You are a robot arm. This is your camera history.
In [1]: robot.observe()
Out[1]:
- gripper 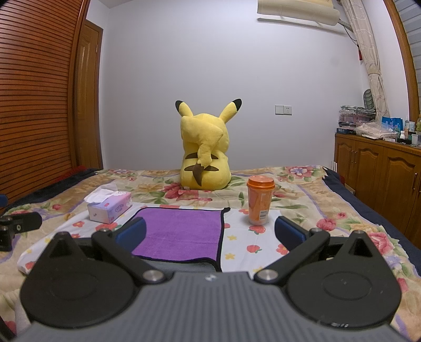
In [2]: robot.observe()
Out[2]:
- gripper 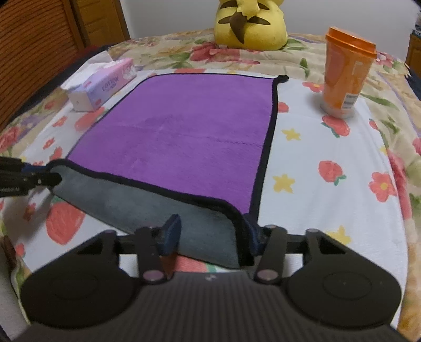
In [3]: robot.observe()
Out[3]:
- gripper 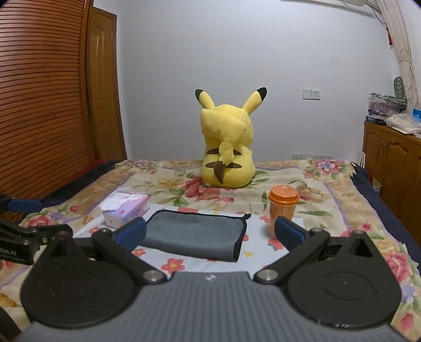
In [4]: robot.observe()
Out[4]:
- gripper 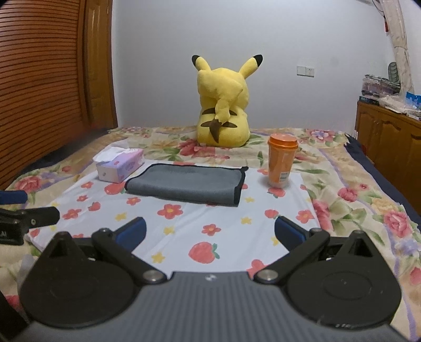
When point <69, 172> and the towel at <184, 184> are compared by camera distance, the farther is point <69, 172>.
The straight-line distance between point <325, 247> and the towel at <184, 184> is seventeen inches.
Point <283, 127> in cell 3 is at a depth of sixty-six inches.
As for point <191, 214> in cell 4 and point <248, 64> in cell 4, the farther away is point <248, 64> in cell 4.
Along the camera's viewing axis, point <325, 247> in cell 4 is three inches out.
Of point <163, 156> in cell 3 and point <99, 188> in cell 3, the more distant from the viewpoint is point <163, 156> in cell 3.
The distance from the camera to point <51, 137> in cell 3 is twenty-eight inches.
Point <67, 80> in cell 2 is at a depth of thirteen inches.
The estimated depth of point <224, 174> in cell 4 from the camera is twenty-two inches.
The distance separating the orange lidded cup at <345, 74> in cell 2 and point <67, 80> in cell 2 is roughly twenty-one inches.
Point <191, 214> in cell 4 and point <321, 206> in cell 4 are thirteen inches apart.
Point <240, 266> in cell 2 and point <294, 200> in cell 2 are four inches apart.
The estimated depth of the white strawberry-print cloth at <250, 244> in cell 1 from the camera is eighteen inches.
